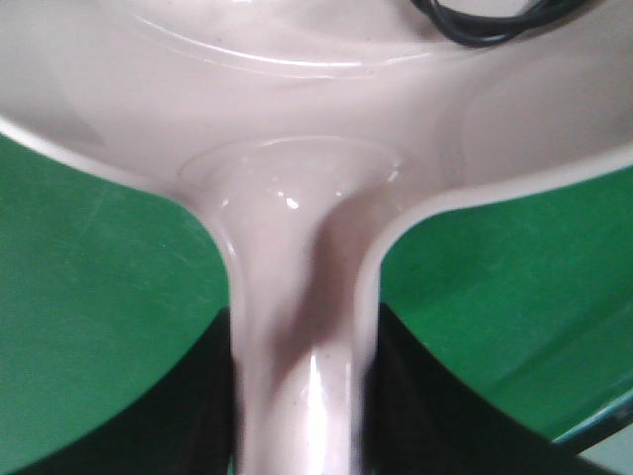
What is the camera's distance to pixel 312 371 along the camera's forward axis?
0.099m

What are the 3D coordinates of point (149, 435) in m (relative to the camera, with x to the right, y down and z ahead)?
(-0.021, 0.030, 0.067)

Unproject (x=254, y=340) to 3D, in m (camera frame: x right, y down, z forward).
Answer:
(-0.009, 0.025, 0.099)

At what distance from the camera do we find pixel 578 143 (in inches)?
4.45

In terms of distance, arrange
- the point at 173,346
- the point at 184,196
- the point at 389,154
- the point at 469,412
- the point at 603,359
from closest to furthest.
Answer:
the point at 469,412, the point at 184,196, the point at 389,154, the point at 603,359, the point at 173,346

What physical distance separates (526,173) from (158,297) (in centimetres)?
16.6

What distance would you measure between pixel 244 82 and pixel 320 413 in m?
0.097

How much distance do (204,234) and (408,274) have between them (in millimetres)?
82

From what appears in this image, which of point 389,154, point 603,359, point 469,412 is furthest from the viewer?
point 603,359

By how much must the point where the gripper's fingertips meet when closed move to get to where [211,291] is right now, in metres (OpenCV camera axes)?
(-0.040, 0.002, 0.092)

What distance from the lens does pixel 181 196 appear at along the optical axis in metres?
0.106

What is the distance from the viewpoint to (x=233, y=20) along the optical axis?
144mm

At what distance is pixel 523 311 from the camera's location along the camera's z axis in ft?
0.624

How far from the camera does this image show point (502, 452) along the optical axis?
0.060 m

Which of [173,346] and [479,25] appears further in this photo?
[173,346]

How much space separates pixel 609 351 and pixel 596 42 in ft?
0.425

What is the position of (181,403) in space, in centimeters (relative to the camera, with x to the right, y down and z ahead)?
(-1.9, 2.9, 7.6)

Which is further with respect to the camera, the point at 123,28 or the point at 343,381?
the point at 123,28

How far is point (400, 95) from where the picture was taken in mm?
148

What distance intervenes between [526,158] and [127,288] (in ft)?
0.594

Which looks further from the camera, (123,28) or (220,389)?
(123,28)

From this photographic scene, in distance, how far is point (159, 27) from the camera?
14.5cm

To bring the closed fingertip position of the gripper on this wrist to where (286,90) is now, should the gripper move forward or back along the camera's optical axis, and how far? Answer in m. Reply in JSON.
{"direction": "forward", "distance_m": 0.029}

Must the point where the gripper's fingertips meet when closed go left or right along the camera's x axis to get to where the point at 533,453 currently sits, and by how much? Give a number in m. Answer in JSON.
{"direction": "right", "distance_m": 0.027}

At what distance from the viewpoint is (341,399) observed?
78 millimetres

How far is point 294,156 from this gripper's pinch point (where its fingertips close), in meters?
0.045

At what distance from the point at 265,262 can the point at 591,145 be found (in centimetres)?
8.1
